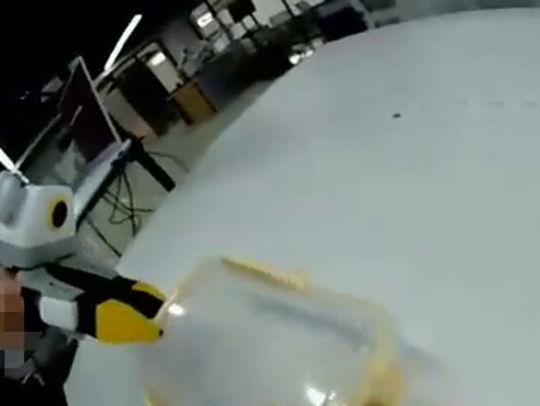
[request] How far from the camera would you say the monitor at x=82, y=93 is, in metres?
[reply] Approximately 0.647 metres.
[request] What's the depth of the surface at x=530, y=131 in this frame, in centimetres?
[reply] Roughly 23.5 centimetres from the viewpoint.
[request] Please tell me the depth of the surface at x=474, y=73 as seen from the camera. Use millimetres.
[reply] Roughly 368 millimetres.
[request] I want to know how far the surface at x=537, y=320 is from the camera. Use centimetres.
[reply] Roughly 12.8 centimetres.
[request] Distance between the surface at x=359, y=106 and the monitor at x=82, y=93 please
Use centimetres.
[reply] Around 62.6 centimetres, point to point.
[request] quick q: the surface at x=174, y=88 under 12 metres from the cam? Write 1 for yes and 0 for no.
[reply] 1
